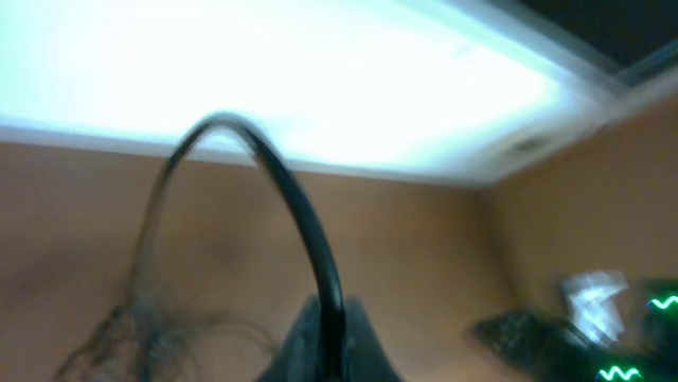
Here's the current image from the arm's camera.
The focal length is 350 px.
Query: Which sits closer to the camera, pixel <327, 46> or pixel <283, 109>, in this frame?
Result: Pixel <327, 46>
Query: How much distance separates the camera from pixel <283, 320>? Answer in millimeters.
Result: 541 mm
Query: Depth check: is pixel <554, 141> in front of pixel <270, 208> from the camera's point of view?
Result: No
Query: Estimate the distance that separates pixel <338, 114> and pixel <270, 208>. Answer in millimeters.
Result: 203 mm
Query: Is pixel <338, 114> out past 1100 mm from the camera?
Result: No
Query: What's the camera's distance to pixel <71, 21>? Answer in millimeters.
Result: 339 mm
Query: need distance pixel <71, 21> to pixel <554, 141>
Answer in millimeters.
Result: 955 mm
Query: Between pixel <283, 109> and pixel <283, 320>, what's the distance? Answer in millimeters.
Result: 333 mm
